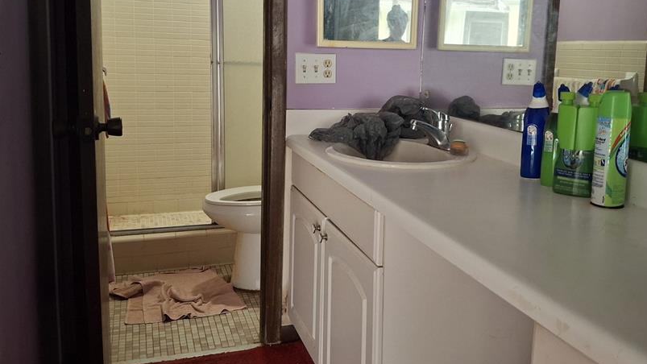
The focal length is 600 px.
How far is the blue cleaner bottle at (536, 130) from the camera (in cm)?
164.4
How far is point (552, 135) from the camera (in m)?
1.510
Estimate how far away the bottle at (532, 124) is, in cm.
164.4
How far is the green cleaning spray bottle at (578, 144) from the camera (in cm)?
143.7
